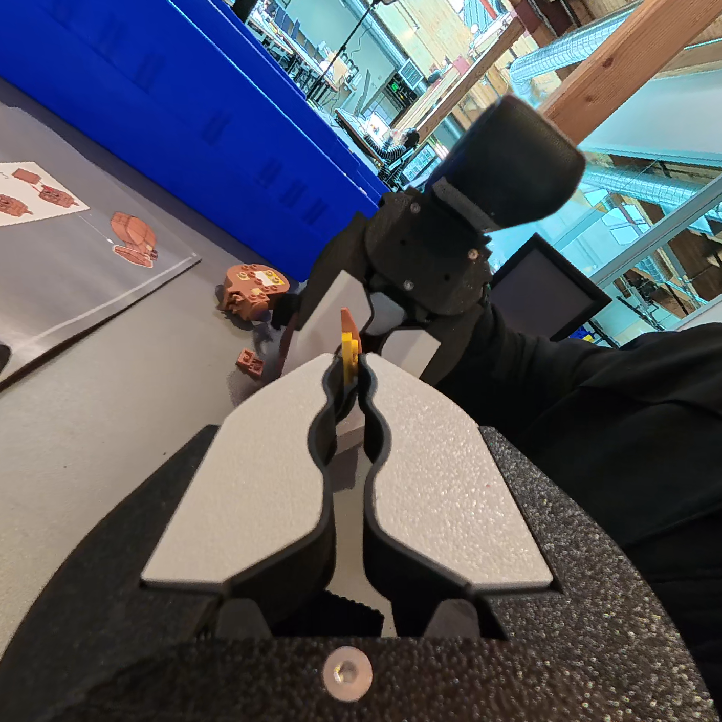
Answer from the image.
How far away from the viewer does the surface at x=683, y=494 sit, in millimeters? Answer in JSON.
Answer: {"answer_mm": 275}
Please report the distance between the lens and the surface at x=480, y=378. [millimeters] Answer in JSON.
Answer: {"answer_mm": 426}
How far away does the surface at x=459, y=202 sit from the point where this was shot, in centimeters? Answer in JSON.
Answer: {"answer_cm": 21.3}
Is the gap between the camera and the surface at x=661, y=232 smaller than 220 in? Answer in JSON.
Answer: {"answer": true}
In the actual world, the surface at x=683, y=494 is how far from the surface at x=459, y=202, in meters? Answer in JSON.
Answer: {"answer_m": 0.245}
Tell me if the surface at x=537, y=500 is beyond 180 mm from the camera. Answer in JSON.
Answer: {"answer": false}
